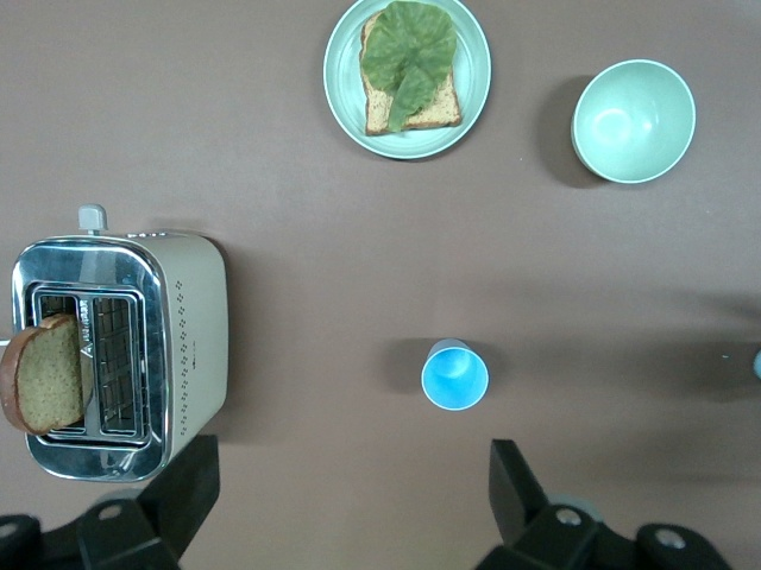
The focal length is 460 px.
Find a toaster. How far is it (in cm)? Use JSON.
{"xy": [146, 291], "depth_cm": 44.3}
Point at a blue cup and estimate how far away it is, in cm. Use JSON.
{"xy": [456, 374], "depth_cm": 60.4}
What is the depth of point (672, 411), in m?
0.616
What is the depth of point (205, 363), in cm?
54.1
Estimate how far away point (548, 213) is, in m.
0.584
